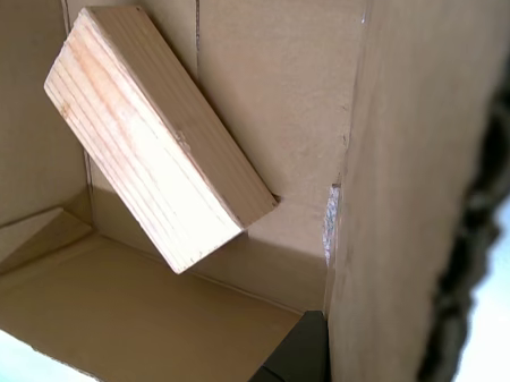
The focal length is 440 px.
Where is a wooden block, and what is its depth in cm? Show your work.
Pixel: (118, 84)
Endpoints: (75, 23), (227, 240)
Size in the image = √((227 - 75)² + (240 - 23)²) = 265 px
Physical size ≈ 12.5 cm
Depth = focal length · physical size / size in the image = 440 · 12.5 / 265 = 20.8 cm
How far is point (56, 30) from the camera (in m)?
0.259
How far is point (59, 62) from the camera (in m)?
0.222
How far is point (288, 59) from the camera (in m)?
0.209
